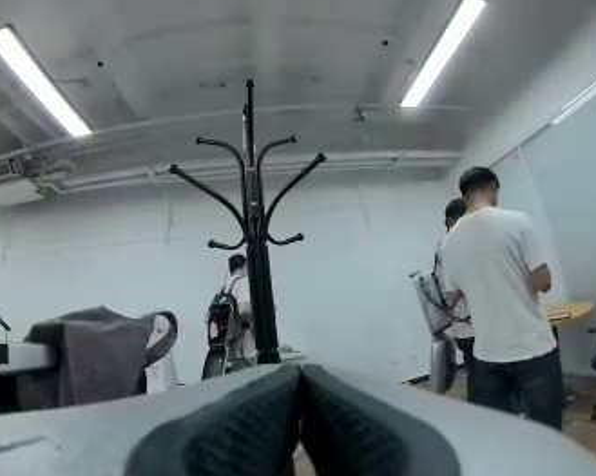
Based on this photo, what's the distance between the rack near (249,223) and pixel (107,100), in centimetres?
Approx. 350.6 centimetres

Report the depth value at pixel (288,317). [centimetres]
Approx. 310.4 centimetres

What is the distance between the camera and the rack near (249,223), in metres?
Approx. 0.651 metres

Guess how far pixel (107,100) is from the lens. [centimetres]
Approx. 277.2 centimetres

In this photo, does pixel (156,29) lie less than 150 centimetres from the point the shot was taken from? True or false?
False

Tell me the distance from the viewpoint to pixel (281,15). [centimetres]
Approx. 230.3 centimetres

